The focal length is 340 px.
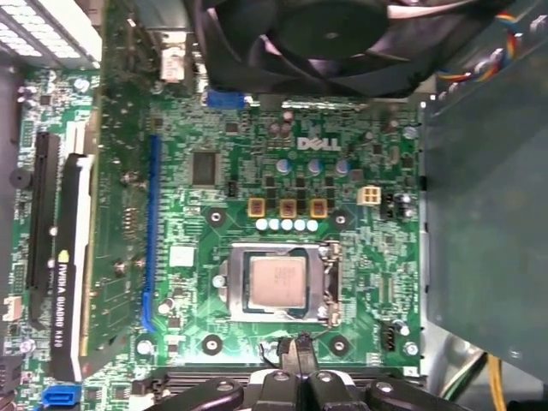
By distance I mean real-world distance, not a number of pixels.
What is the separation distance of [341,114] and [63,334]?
7.21 inches

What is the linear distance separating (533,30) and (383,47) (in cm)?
5.7

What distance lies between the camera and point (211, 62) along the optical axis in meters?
0.134

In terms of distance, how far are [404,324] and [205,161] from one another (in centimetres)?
15.3

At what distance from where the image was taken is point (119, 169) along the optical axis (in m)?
0.150

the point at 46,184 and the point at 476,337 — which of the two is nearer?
the point at 476,337

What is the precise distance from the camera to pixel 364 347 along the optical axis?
0.202 m

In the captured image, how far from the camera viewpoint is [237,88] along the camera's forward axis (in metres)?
0.152

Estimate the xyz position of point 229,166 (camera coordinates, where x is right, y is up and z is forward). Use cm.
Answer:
(-2.7, 2.6, 20.6)

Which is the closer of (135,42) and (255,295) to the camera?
(135,42)

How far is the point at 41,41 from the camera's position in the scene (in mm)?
177

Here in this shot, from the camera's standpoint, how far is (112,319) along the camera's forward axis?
14.8cm

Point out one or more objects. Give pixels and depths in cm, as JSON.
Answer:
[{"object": "metal-framed socket", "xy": [224, 283], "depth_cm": 19.8}, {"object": "cpu", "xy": [276, 283], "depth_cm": 19.7}, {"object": "green motherboard", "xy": [360, 248], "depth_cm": 20.7}, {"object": "black fan", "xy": [325, 38], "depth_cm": 11.5}, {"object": "graphics card", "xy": [64, 266], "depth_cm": 12.9}]

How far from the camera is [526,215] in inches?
5.34

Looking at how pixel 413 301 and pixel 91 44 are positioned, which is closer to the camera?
pixel 91 44

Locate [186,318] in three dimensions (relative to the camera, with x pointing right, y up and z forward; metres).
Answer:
(-0.052, -0.064, 0.199)

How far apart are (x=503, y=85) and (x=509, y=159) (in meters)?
0.034

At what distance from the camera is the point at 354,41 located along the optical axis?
0.382ft
